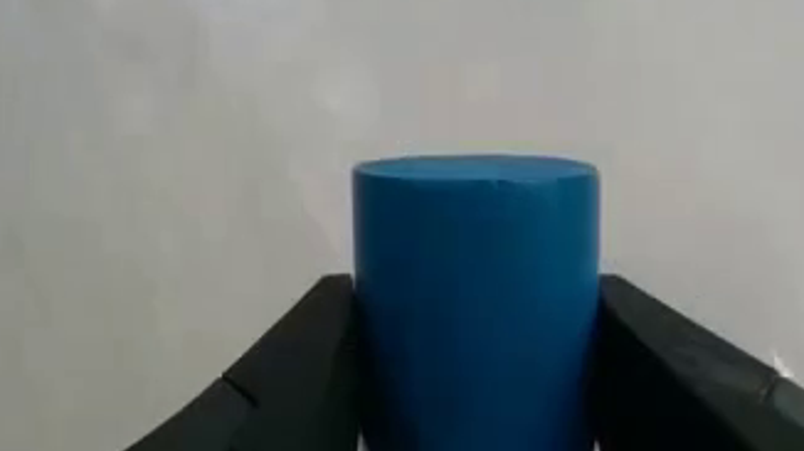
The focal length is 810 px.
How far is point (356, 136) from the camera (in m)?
0.23
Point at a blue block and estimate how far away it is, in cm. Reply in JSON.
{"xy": [477, 225], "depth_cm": 8.6}
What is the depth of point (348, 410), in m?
0.09
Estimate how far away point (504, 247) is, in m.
0.09
